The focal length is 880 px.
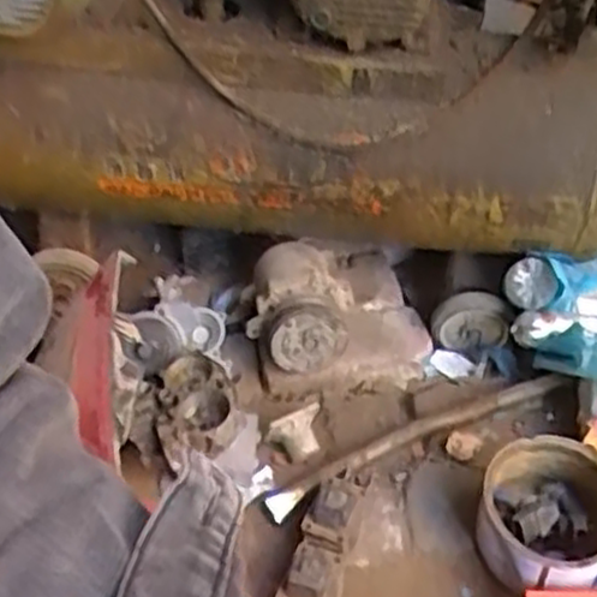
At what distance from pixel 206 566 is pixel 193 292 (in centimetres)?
89.5

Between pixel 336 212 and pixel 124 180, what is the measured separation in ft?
0.84

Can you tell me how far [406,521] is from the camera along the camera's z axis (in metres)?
1.03

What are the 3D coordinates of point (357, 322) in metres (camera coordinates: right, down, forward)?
(0.081, 0.032, 1.209)

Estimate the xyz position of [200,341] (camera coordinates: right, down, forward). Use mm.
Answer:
(-127, 55, 1161)

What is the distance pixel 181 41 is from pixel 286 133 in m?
0.15

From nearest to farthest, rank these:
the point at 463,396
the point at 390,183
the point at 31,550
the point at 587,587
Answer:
the point at 31,550 → the point at 587,587 → the point at 390,183 → the point at 463,396

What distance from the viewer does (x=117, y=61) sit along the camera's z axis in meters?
0.99

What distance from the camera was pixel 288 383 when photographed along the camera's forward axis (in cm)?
114.3

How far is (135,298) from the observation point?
1.15 m

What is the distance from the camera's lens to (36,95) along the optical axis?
100.7 cm

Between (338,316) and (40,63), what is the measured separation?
1.508 ft

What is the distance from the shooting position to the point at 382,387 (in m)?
1.16

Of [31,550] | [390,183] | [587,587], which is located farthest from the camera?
[390,183]

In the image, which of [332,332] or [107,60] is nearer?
[107,60]

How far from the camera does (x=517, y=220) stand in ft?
3.46

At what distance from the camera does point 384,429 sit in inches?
44.68

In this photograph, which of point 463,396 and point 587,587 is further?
point 463,396

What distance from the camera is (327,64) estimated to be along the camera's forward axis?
953mm

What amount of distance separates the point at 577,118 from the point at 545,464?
40.1 cm

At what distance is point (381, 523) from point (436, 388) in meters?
0.21

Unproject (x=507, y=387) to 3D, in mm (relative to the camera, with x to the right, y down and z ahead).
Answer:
(269, 114, 1132)

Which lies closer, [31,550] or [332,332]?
[31,550]
